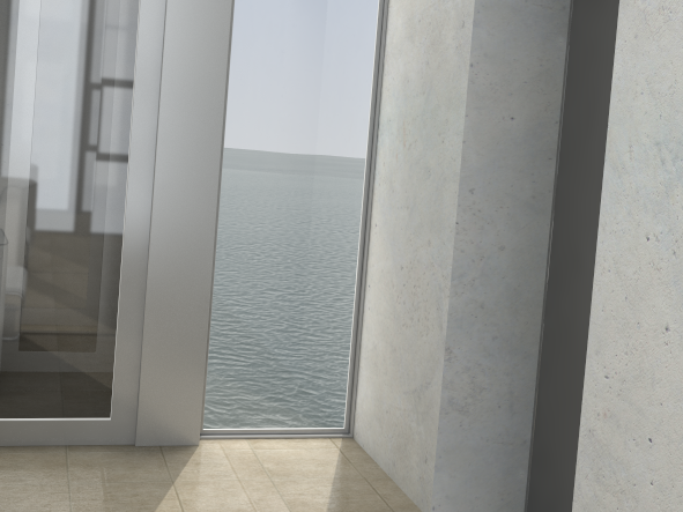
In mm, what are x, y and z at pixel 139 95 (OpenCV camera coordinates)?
(-773, -614, 3885)

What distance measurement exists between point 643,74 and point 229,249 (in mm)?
2167

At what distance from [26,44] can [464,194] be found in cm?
172

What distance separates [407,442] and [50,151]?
1.71m

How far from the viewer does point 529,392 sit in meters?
3.59

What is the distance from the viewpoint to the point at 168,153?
12.9 ft

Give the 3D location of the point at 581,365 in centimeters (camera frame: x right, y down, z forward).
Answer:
(77, 35, 329)

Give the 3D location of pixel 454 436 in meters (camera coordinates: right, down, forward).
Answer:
(0.38, 0.61, 3.53)

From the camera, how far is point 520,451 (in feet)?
11.8

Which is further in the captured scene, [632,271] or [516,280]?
[516,280]

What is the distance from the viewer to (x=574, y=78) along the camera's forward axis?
3382 millimetres

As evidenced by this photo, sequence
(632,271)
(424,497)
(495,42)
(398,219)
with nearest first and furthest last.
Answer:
(632,271), (495,42), (424,497), (398,219)

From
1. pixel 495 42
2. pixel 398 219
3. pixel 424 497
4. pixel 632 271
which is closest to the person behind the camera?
pixel 632 271

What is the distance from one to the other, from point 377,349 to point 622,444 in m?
1.78

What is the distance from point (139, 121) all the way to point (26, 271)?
27.7 inches

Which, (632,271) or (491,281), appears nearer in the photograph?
(632,271)

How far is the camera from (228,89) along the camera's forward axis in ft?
13.3

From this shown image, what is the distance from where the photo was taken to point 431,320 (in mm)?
3594

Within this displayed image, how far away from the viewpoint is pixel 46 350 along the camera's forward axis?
155 inches

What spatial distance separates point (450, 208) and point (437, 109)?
39cm

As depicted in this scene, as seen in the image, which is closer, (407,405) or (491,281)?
(491,281)

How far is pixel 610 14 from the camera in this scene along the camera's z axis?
3179 millimetres

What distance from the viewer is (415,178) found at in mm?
3797
